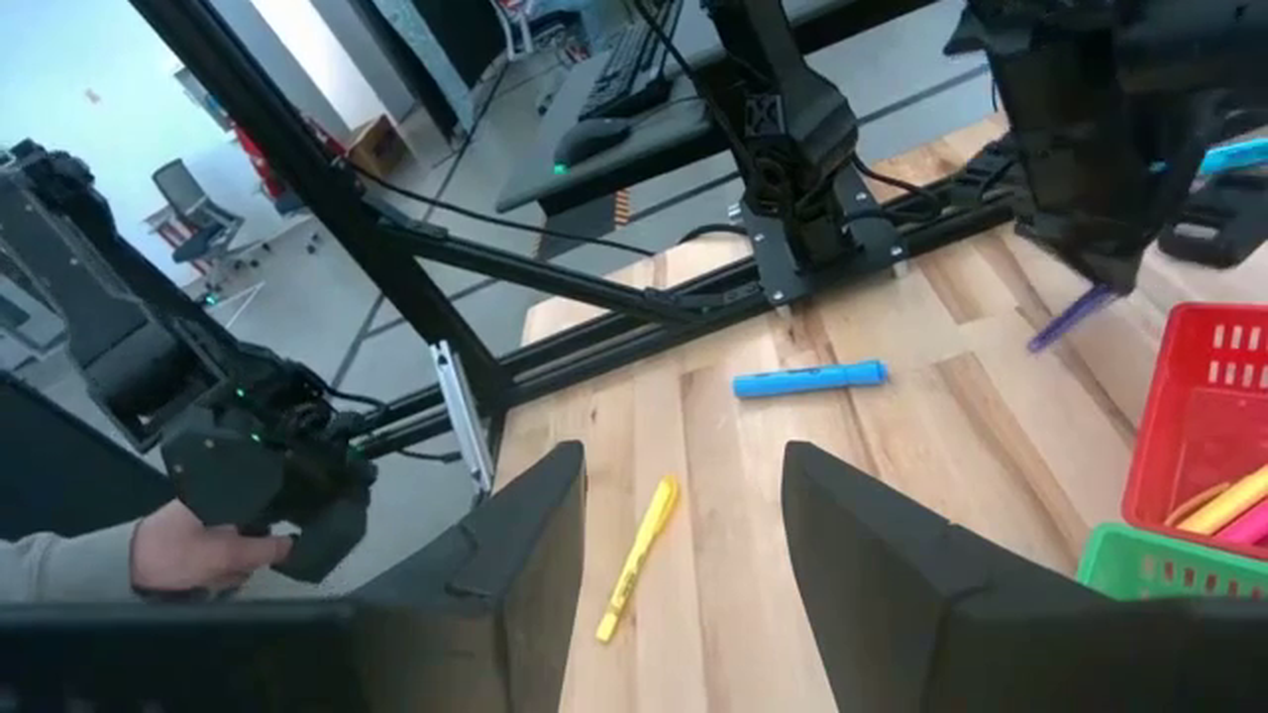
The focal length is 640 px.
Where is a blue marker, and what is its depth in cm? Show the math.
Location: (852, 375)
Edges: (733, 387), (887, 371)
Size in the image = √((887 - 733)² + (387 - 371)²) = 155 px
True size ≈ 12.2 cm
Distance = focal length × true size / size in the image = 640 × 12.2 / 155 = 50.4 cm
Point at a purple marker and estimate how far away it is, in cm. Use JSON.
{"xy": [1098, 296], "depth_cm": 42.4}
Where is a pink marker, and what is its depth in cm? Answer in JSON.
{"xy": [1249, 527], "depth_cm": 30.9}
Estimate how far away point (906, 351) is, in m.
0.501
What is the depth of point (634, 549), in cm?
47.7
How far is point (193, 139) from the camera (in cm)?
489.5
